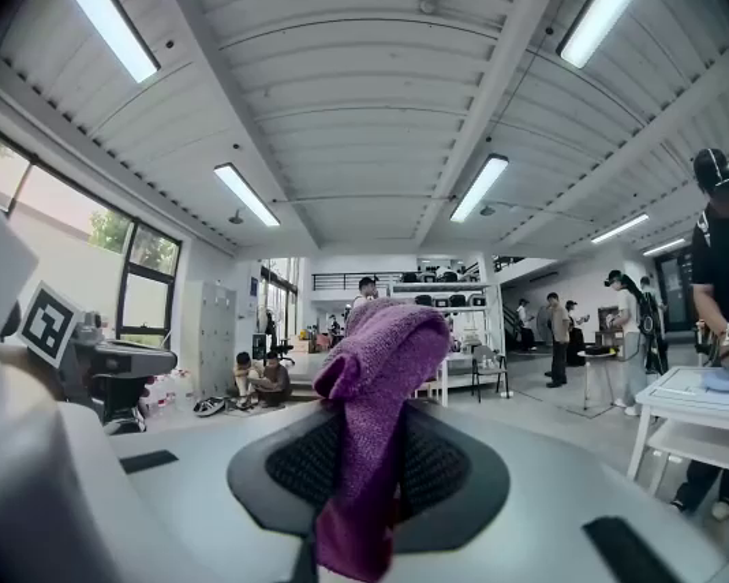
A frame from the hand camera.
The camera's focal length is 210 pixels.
(1) What is the depth value of pixel (553, 399)? Give it in metres. Round it. Return JSON.
Solution: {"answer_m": 2.0}
(2) camera to pixel (264, 249) distance pls
Give it in metres. Round it. Return JSON.
Solution: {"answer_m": 4.1}
(3) Which has the larger distance to the camera, pixel (425, 232) or pixel (385, 171)? Return JSON.
Solution: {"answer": "pixel (425, 232)"}
(4) Camera distance of pixel (377, 266)? Give it in metres. Round it. Return JSON.
Solution: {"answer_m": 4.9}
